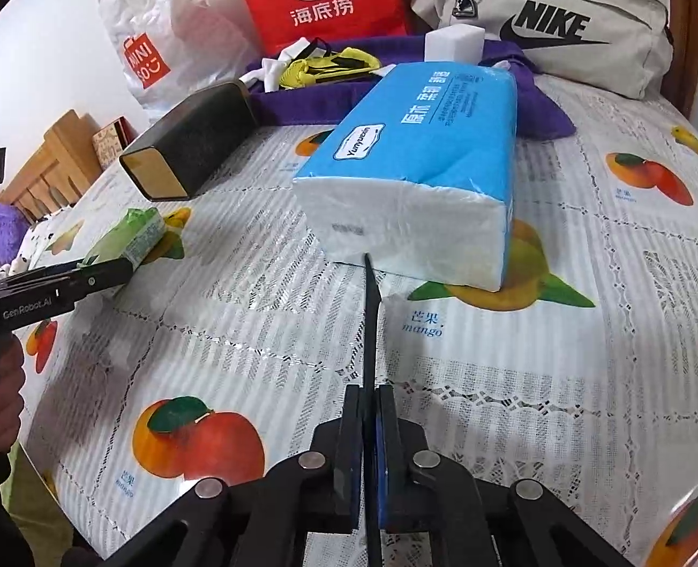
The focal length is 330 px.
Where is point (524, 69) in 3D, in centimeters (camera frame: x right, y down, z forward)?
(15.8, -20.5, 22.9)

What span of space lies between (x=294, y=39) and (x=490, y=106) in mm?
432

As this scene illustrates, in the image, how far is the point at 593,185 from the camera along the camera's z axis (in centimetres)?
16.8

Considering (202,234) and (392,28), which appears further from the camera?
(392,28)

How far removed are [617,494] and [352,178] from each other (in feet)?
0.528

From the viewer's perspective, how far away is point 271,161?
261mm

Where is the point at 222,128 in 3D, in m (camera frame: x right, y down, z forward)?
(-0.119, -0.146, 0.270)

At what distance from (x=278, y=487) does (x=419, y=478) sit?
0.031 meters

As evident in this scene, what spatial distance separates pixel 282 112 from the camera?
291mm

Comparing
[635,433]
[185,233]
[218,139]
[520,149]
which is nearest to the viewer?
[635,433]

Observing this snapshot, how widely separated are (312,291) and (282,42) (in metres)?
0.475

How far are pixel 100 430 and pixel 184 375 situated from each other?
0.076 metres

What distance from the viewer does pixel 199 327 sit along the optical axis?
0.550ft

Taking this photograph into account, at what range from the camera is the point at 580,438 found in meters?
0.092

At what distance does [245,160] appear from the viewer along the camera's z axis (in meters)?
0.275

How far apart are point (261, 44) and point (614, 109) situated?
20.61 inches

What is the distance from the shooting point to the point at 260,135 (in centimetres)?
29.9

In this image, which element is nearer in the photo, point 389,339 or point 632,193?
point 389,339

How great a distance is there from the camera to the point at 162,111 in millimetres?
478

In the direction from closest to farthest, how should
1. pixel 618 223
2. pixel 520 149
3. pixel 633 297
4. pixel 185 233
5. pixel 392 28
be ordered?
pixel 633 297 → pixel 618 223 → pixel 520 149 → pixel 185 233 → pixel 392 28

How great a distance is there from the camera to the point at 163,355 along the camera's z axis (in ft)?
0.534

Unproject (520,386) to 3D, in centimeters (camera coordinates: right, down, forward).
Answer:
(6.7, 3.9, 11.2)

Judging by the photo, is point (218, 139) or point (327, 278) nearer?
point (327, 278)
